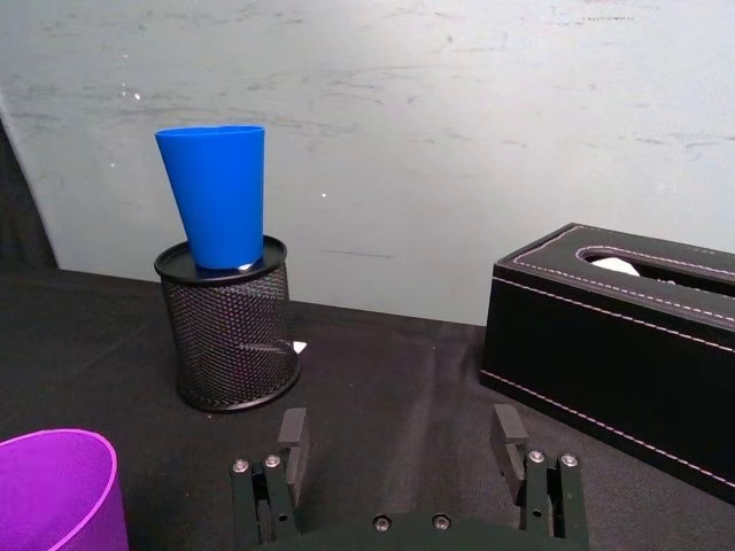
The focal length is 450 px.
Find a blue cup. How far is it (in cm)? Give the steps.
Location: (213, 163)
Edge pixels: (175, 196), (262, 196)
Apparent span = 262 - 175 = 87 px
Actual span ≈ 5.1 cm
Distance from the camera = focal length * actual span / apparent span = 450 * 5.1 / 87 = 26.4 cm
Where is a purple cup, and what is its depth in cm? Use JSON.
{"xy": [60, 487], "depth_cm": 17.2}
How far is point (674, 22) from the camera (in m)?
0.485
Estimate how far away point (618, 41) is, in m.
0.507
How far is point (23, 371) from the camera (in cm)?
34.6
